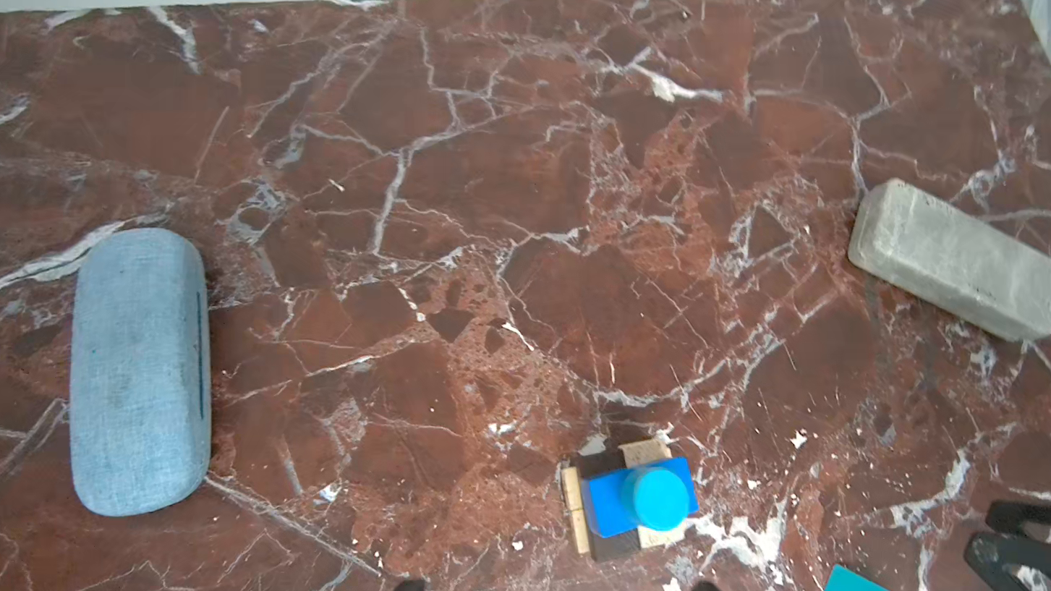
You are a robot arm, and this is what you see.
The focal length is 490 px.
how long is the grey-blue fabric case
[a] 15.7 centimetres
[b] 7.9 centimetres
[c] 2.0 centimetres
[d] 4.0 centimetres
[a] 15.7 centimetres
